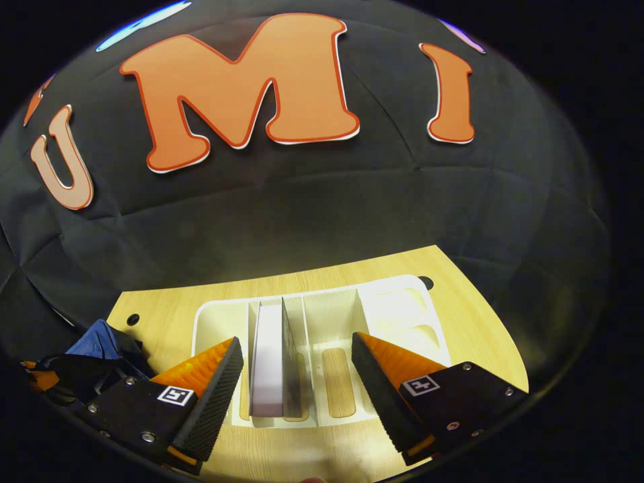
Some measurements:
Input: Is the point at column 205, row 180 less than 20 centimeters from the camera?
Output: nope
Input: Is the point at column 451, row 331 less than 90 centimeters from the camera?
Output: yep
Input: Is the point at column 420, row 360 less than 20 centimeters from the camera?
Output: yep
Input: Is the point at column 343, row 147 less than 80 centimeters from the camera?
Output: yep
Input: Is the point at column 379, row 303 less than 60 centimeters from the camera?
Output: yep
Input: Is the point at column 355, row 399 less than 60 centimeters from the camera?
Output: yep
